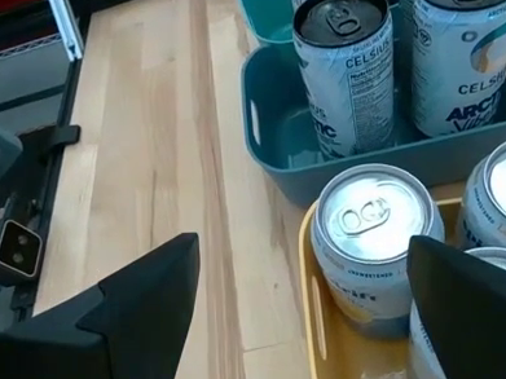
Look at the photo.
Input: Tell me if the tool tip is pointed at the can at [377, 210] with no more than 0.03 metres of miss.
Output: no
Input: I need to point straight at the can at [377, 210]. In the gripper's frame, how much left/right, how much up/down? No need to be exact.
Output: right by 4 centimetres and down by 3 centimetres
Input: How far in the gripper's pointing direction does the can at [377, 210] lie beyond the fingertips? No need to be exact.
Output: around 9 centimetres
